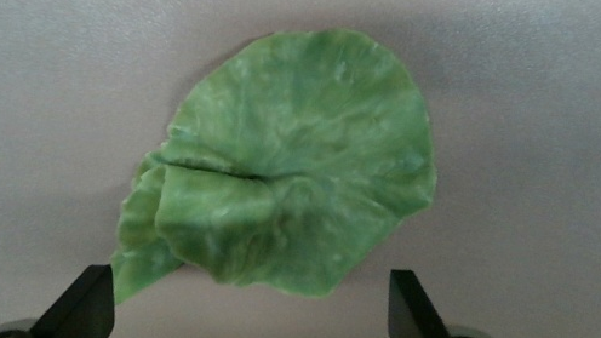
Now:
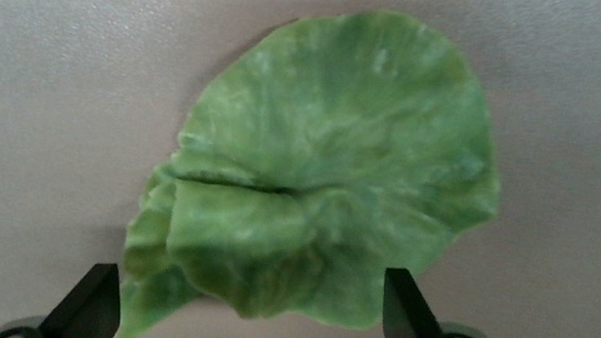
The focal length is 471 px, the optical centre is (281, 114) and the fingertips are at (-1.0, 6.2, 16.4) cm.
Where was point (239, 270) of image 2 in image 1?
[216, 243]
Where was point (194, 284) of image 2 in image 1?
[177, 254]
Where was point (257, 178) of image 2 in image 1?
[233, 166]
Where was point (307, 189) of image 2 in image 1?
[276, 176]
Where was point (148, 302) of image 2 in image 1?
[136, 270]
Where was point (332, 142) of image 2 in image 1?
[298, 137]
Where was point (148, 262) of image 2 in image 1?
[138, 235]
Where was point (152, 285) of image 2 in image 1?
[140, 255]
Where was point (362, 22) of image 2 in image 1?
[326, 38]
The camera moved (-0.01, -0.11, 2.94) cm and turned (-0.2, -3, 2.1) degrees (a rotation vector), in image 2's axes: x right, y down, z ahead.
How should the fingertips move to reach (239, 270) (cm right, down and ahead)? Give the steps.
Match in image 1: (216, 243)
Lens distortion: small
With the camera's turn undone = (216, 243) rotated by (0.2, 3, -2.1) degrees = (246, 242)
Parallax in y = 242 - 270 = -28 px
Pixels from centre = 242 - 114 = 128 px
Depth = (focal length * move down - pixels from centre * move ahead) / parallax = (471 * (-0.11) - 128 * 2.94) / (-28) = (-51.81 - 376.32) / (-28) = -428.13 / (-28) = 15.3 cm
Right of the camera = (x - centre x) * depth / focal length = (239 - 281) * 15.3 / 471 = -1.4 cm
Down from the camera = (y - centre y) * depth / focal length = (270 - 114) * 15.3 / 471 = 5.1 cm
Offset = (right, down, depth) - fingertips = (-1.4, 5.1, 15.3) - (-1.0, 6.2, 16.4) = (-0.4, -1.1, -1.1) cm
Between the fingers? maybe
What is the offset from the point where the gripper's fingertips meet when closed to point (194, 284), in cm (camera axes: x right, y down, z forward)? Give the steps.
Match in image 1: (177, 254)
Lens distortion: small
With the camera's turn undone = (177, 254) rotated by (0.2, 3, -2.1) degrees = (208, 254)
Parallax in y = 254 - 284 = -30 px
Pixels from centre = 254 - 114 = 140 px
Depth = (focal length * move down - pixels from centre * move ahead) / parallax = (471 * (-0.11) - 140 * 2.94) / (-30) = (-51.81 - 411.6) / (-30) = -463.41 / (-30) = 15.4 cm
Right of the camera = (x - centre x) * depth / focal length = (194 - 281) * 15.4 / 471 = -2.8 cm
Down from the camera = (y - centre y) * depth / focal length = (284 - 114) * 15.4 / 471 = 5.6 cm
Offset = (right, down, depth) - fingertips = (-2.8, 5.6, 15.4) - (-1.0, 6.2, 16.4) = (-1.8, -0.6, -1.0) cm
Between the fingers? yes
